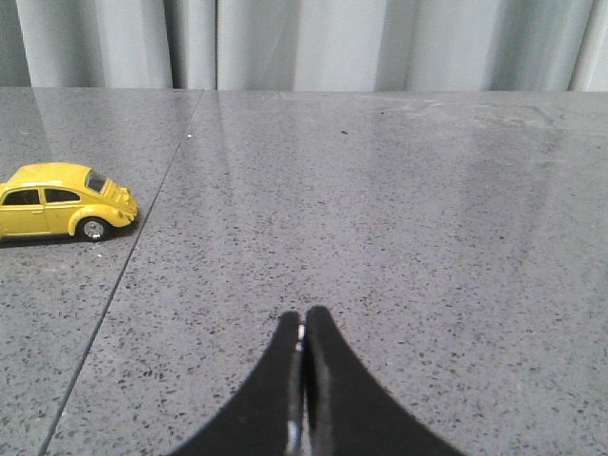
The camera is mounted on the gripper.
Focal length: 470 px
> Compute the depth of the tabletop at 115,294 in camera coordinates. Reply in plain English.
The range from the camera to the tabletop at 115,294 is 24.3 cm.
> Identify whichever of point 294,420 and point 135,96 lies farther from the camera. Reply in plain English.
Given point 294,420 and point 135,96, the farther one from the lens is point 135,96.
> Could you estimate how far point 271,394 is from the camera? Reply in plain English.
In camera coordinates, point 271,394 has a depth of 7.7 cm.
